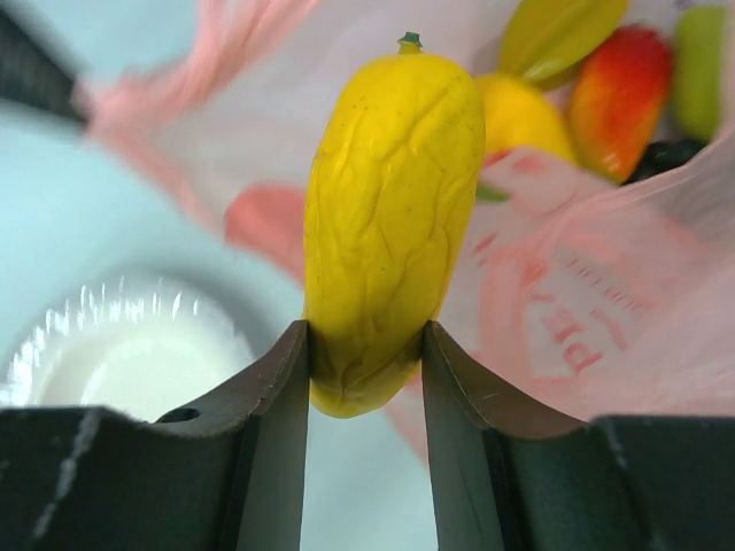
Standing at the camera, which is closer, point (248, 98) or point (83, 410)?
point (83, 410)

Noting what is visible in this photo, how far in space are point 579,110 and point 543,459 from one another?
11.29 inches

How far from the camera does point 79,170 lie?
1.215 feet

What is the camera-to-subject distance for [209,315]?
31.8 centimetres

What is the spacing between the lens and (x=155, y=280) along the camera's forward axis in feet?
1.141

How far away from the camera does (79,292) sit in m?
0.359

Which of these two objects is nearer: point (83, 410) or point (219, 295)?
point (83, 410)

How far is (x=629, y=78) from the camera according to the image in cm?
28.2

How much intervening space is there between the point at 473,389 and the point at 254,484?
44 millimetres

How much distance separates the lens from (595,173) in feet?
0.941

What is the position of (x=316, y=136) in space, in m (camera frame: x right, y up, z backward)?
(-0.040, 0.103, -0.349)

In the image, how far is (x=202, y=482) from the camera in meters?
0.056

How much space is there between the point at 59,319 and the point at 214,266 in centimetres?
10.9

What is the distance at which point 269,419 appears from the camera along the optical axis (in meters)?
0.079

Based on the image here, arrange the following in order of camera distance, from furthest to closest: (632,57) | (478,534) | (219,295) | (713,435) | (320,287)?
1. (219,295)
2. (632,57)
3. (320,287)
4. (478,534)
5. (713,435)

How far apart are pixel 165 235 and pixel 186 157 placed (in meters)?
0.063

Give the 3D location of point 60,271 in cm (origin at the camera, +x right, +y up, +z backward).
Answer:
(-24.5, 0.0, -36.3)

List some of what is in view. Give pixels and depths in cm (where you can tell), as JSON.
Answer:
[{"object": "green fruit", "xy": [698, 56], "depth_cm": 28.3}, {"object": "long yellow fruit", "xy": [391, 207], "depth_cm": 12.4}, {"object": "dark fruit", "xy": [660, 155], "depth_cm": 29.0}, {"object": "plastic bag", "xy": [574, 320]}, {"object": "yellow-green fruit", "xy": [556, 33], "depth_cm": 27.7}, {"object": "red mango", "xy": [621, 87], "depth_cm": 28.1}]
